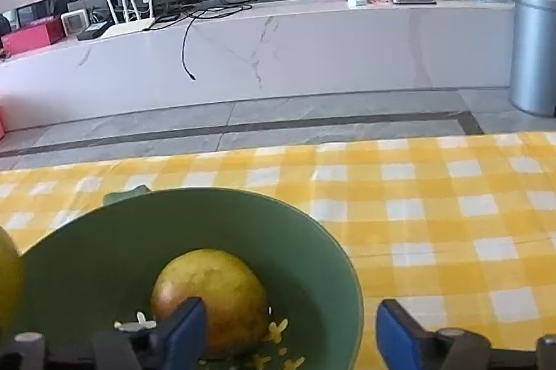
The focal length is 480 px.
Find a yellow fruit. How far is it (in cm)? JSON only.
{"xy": [213, 277], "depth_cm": 25.0}
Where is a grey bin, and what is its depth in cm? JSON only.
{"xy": [550, 17], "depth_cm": 120.7}
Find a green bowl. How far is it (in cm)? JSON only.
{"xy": [91, 277], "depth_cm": 27.3}
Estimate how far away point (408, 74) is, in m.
1.593
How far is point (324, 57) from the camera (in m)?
1.582
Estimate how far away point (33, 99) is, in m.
1.707
